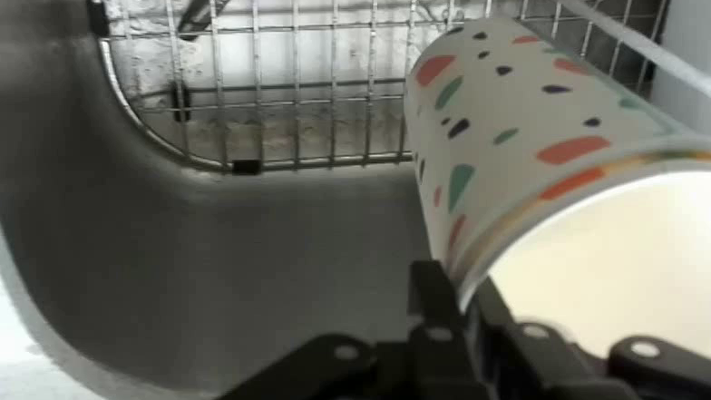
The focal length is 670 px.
**Could you estimate how far the spot at pixel (x=364, y=329) is from the camera? Measure in mm. Digits only.**
390

**Could you estimate how far the spot at pixel (x=165, y=356) is from the camera? Measure in mm. Digits only.**
344

**Could you estimate how far the spot at pixel (x=83, y=167) is from the camera? Measure in mm. Digits only.**
396

**Could you estimate how far the spot at pixel (x=636, y=357) is from the camera? Measure in mm. Digits only.**
118

